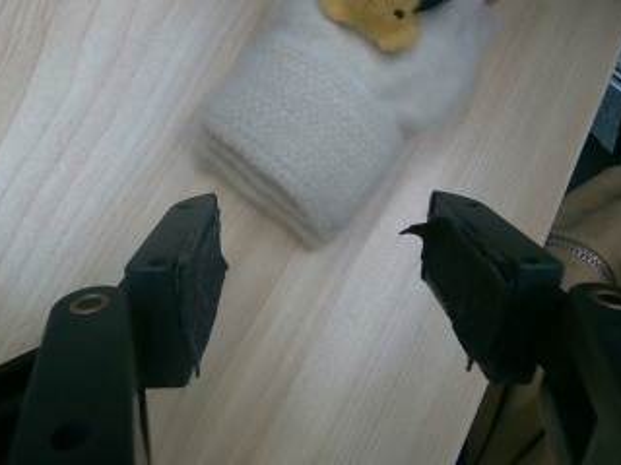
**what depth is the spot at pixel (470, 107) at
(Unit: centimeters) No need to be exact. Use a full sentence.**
The estimated depth of the spot at pixel (470, 107) from the camera is 22 centimeters.

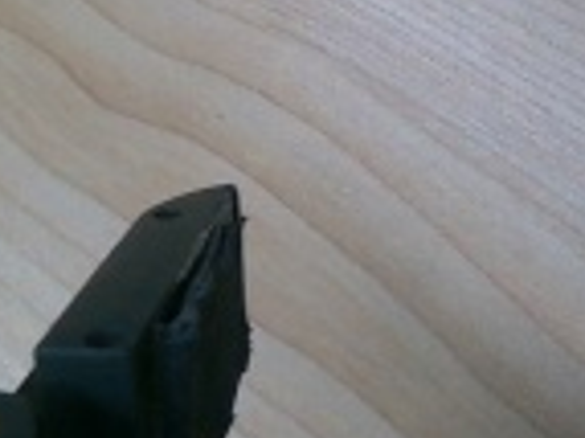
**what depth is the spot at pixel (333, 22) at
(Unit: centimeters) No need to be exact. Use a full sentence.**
The estimated depth of the spot at pixel (333, 22) from the camera is 17 centimeters.

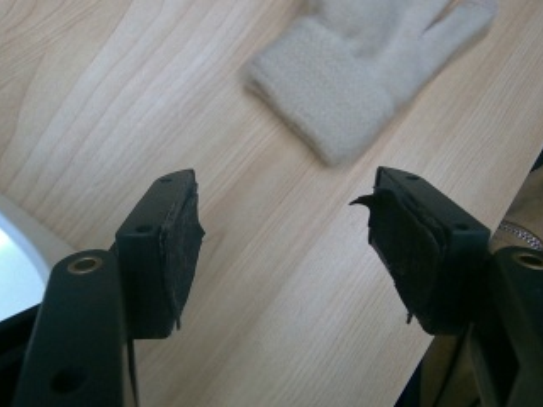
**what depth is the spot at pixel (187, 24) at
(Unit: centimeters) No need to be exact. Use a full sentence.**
The estimated depth of the spot at pixel (187, 24) from the camera is 21 centimeters.

